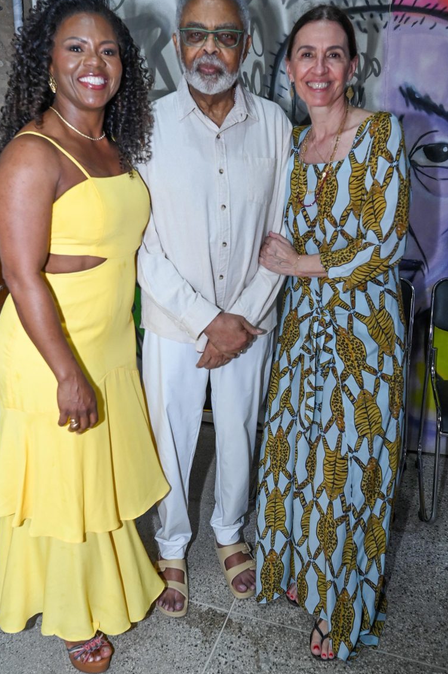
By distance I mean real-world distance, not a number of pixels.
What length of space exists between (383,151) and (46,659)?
185 centimetres

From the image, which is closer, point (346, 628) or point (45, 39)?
point (45, 39)

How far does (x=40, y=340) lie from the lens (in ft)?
5.41

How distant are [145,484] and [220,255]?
2.54 ft

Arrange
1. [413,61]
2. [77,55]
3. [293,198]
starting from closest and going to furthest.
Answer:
1. [77,55]
2. [293,198]
3. [413,61]

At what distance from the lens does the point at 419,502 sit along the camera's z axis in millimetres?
2872

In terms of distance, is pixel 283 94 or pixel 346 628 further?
pixel 283 94

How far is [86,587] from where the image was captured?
6.34 ft

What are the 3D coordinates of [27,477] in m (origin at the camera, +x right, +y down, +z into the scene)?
(-0.56, 0.40, 1.83)

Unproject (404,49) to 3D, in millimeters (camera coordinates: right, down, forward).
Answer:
(794, -1264, 2802)

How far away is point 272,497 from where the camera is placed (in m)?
2.14

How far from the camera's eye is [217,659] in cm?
206

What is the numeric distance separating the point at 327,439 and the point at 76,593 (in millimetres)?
874

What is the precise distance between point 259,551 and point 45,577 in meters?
0.71

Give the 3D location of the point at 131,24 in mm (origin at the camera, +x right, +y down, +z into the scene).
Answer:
(-453, -1533, 3084)

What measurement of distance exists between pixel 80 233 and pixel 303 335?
749 millimetres

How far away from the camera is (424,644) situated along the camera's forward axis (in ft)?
6.96

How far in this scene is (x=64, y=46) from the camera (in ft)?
5.48

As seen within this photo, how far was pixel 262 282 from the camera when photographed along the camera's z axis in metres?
2.16

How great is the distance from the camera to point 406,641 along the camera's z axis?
84.0 inches

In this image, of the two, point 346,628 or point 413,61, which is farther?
point 413,61

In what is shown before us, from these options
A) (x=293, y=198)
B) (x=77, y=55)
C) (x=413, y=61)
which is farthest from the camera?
(x=413, y=61)

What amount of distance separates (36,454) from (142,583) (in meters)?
0.64
